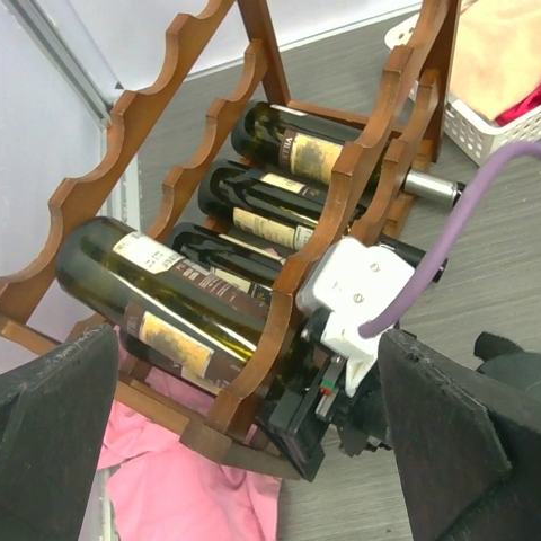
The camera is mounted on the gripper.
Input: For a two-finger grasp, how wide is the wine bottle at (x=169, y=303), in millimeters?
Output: 69
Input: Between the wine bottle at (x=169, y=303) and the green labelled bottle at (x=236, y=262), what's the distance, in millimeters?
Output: 191
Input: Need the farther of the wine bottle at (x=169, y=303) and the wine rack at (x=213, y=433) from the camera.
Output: wine bottle
